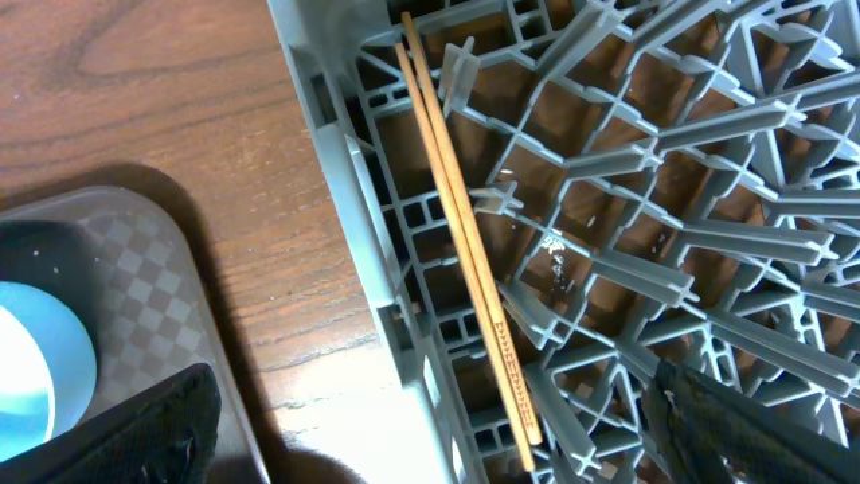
**Left of the end effector or right of it, where's the light blue bowl at pixel column 46, row 344?**
Left.

**How far ahead along the tool axis is the light blue bowl at pixel column 46, row 344 from the TCP?**
Approx. 103 millimeters.

